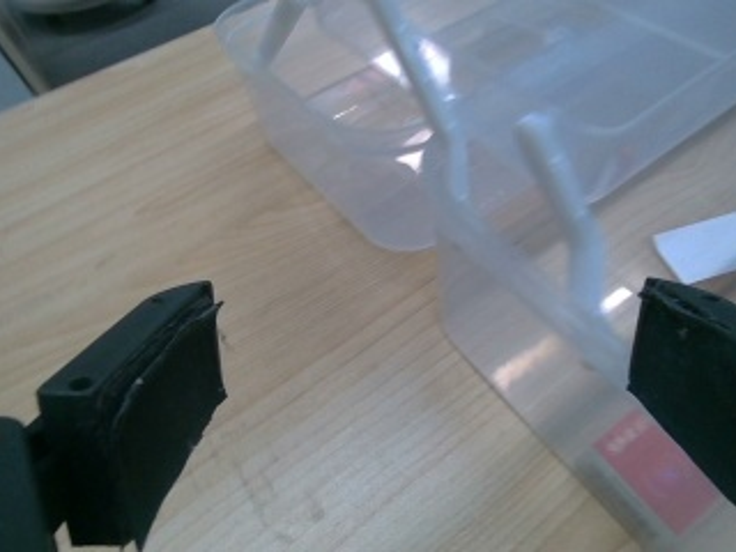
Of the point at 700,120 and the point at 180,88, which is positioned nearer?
the point at 700,120

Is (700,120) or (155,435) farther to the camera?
(700,120)

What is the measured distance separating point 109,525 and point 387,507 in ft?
0.518

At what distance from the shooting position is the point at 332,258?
0.283 meters

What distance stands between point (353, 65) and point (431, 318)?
23.1 cm

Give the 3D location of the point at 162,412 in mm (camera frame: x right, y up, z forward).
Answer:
(-31, -20, 75)

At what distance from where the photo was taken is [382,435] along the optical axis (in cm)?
22.2

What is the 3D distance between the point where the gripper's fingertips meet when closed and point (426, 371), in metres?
0.131

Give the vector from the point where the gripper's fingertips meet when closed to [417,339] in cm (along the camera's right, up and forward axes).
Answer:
(1.4, -2.4, 13.5)

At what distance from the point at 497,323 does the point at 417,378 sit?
0.050 meters

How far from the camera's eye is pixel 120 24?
1690mm

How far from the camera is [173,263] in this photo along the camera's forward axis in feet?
0.952

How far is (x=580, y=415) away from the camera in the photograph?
0.219 meters

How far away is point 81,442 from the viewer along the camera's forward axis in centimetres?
6.3

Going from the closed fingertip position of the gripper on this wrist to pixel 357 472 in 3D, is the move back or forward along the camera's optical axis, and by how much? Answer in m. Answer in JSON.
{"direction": "forward", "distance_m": 0.101}

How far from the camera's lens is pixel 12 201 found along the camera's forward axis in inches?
13.12

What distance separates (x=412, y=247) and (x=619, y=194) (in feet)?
0.411

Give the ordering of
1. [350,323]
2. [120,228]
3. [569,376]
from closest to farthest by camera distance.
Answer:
[569,376] → [350,323] → [120,228]

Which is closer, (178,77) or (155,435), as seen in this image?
(155,435)

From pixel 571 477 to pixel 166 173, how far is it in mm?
296

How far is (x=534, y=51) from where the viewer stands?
367 millimetres

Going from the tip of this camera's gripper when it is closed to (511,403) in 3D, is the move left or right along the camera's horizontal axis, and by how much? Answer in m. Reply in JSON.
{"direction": "right", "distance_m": 0.054}

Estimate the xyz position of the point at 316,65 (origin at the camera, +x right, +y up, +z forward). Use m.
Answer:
(-0.040, 0.165, 0.390)

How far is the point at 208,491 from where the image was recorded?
0.216 meters

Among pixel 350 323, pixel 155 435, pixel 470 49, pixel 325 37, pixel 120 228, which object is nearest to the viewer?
pixel 155 435

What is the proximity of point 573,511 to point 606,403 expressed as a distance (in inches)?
1.96

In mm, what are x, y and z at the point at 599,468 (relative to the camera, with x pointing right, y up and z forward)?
(96, -80, 206)
